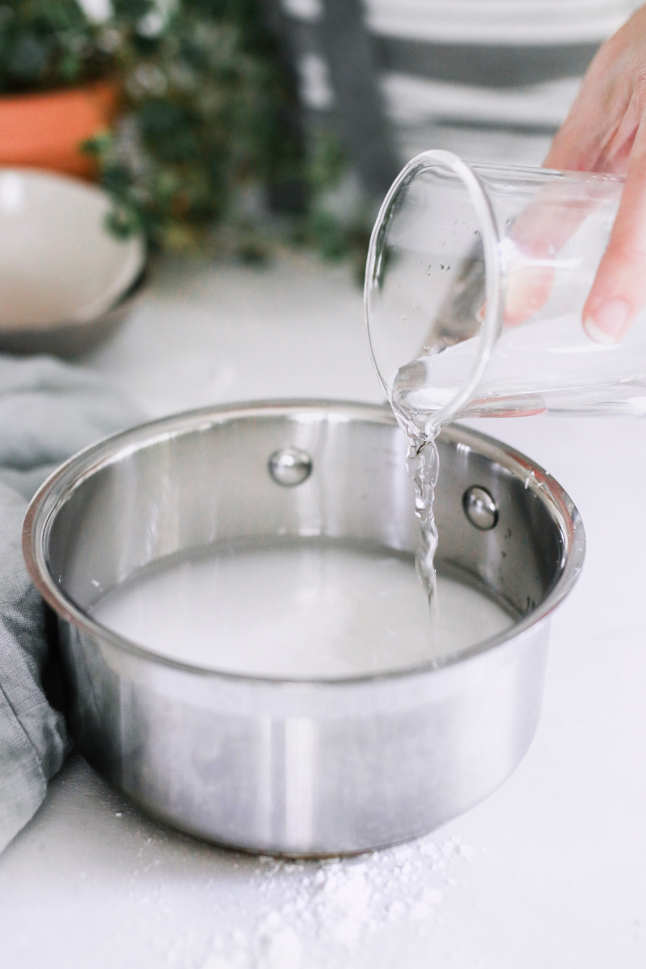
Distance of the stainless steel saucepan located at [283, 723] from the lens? From the lens, the stainless steel saucepan located at [283, 723] is about 43.6 cm away.
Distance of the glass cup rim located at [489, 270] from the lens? From the lens, the glass cup rim located at [489, 270] is about 45.1 cm away.
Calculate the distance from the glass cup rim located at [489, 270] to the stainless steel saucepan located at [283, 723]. The segment joining the glass cup rim located at [489, 270] and the stainless steel saucepan located at [283, 723] has a length of 13.8 cm.
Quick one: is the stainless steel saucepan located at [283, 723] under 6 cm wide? No
